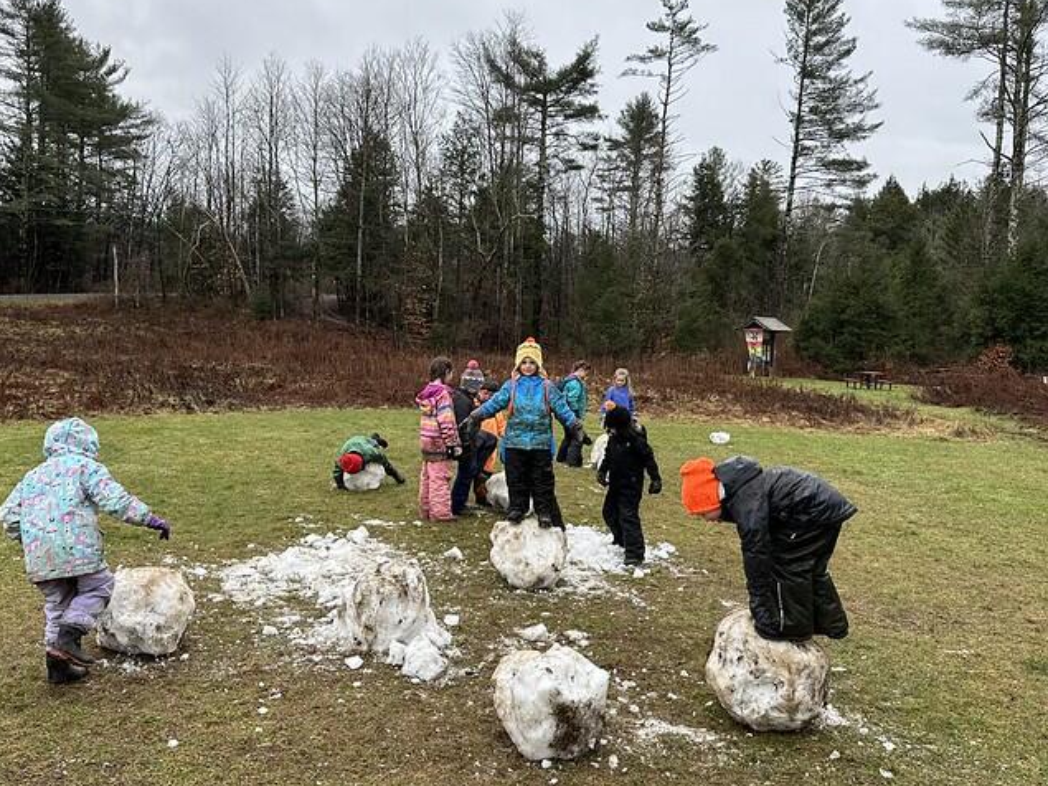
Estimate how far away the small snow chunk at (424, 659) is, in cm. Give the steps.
Endpoints: (401, 665), (448, 665)
Actual span ≈ 28.3 cm
Span in the image = 448 − 401 = 47 px
Focal length ≈ 770 px
Depth = focal length × actual span ÷ span in the image = 770 × 28.3 ÷ 47 = 463.6 cm
